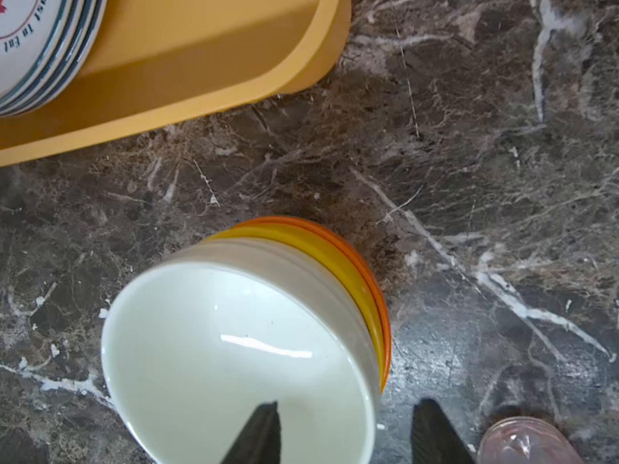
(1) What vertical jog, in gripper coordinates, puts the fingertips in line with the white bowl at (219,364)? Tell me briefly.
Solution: Go 0.050 m down.
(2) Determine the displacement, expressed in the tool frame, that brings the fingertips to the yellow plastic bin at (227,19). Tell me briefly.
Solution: Shift 0.071 m left, 0.076 m up and 0.201 m forward.
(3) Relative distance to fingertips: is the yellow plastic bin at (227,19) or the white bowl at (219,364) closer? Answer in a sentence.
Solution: Looking at the yellow plastic bin and the white bowl at (219,364), the one closer to the robot's fingers is the white bowl.
